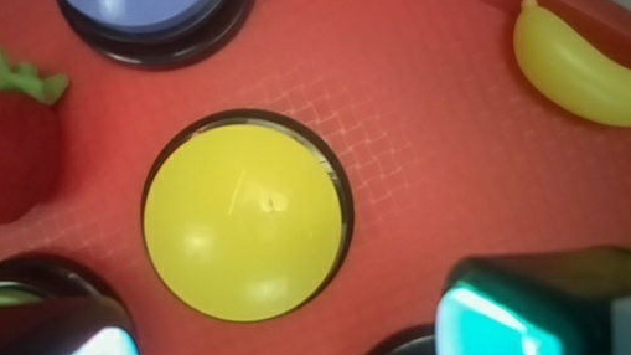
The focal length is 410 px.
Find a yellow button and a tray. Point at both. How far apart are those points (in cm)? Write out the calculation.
Yellow button: pixel (244, 220), depth ≈ 13.9 cm
Tray: pixel (375, 40), depth ≈ 17.7 cm
Offset in the image plane ≈ 9.0 cm
Depth offset = 17.7 - 13.9 = 3.8 cm
Straight-line distance = √(offset in the image plane² + depth offset²) = √(9.0² + 3.8²) = 9.8 cm
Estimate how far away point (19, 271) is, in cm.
15.9
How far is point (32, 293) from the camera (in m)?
0.15
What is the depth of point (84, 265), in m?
0.17
